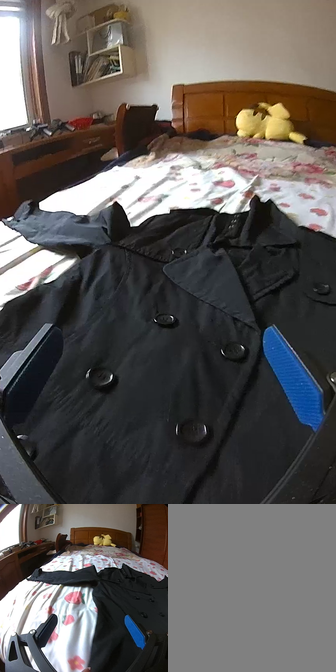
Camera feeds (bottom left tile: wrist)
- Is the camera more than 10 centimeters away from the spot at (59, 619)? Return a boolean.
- true
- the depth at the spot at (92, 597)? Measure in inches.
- 10.1 inches
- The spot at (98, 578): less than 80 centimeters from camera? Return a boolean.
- true
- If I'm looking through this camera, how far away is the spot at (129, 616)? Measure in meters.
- 0.088 meters
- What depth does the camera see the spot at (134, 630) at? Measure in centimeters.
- 6.7 centimeters
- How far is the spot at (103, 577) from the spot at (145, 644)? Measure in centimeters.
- 33.6 centimeters
